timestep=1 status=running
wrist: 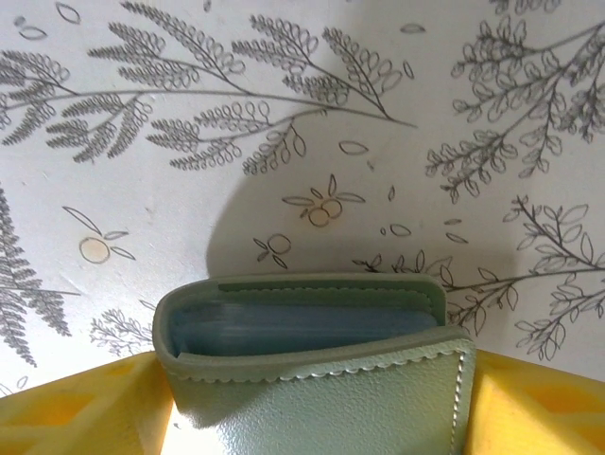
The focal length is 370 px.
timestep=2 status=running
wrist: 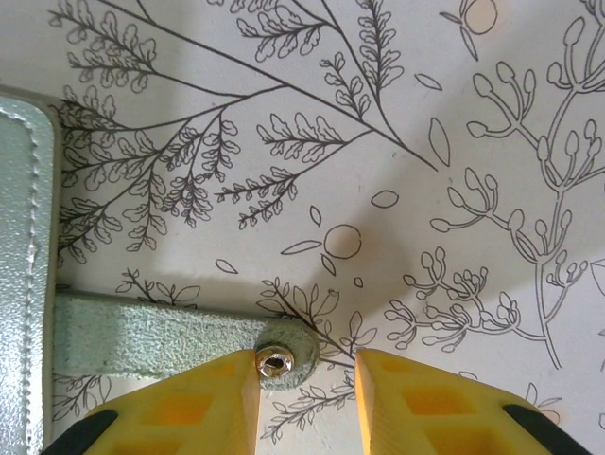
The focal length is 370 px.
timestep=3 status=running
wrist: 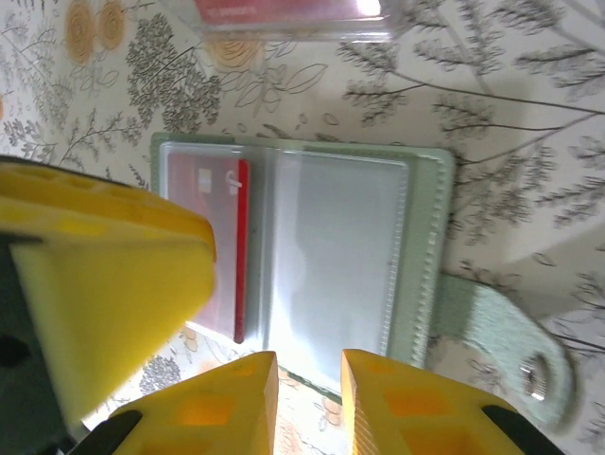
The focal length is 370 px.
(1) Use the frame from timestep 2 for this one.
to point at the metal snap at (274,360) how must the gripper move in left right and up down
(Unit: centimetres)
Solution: Left by 0.9 cm / up by 0.2 cm
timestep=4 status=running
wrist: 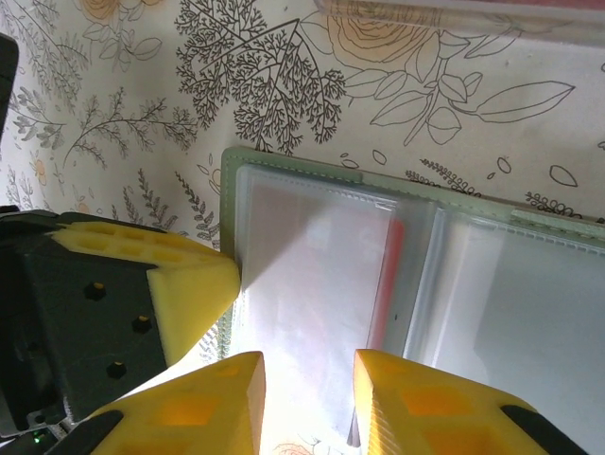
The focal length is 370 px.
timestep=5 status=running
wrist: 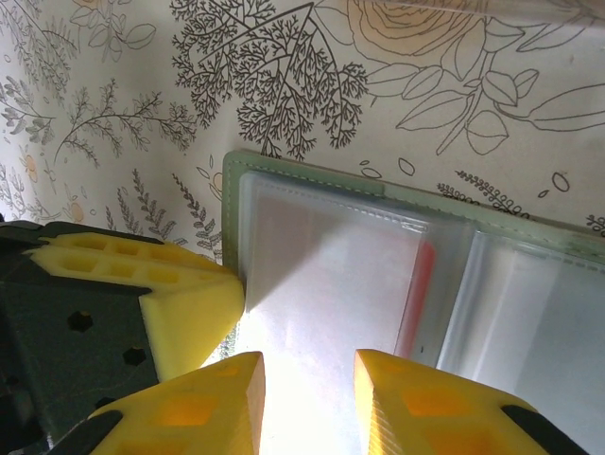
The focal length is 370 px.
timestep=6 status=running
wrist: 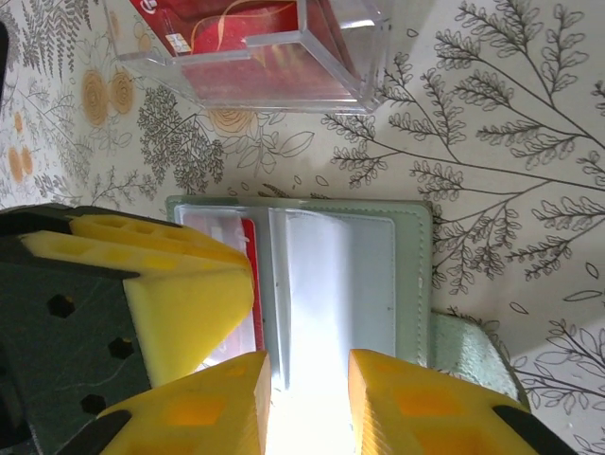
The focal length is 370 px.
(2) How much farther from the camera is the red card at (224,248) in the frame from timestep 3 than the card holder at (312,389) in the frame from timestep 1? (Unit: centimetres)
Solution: 9.8 cm
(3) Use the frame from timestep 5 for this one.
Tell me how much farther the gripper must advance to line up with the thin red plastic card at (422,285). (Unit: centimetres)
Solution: 0.6 cm
